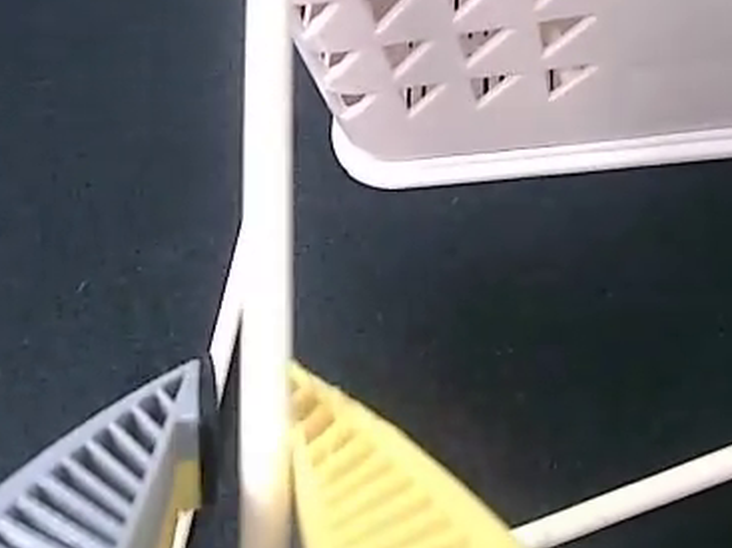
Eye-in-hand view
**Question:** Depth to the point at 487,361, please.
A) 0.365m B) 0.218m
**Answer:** B

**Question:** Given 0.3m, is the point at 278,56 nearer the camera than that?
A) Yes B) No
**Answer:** A

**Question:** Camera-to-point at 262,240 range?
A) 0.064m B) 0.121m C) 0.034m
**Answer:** B

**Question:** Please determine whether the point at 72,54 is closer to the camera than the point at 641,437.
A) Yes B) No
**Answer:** B

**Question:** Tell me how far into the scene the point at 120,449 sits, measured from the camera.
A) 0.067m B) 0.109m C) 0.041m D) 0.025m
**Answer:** B

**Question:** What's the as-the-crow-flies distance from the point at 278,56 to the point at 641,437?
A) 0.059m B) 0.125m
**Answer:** B

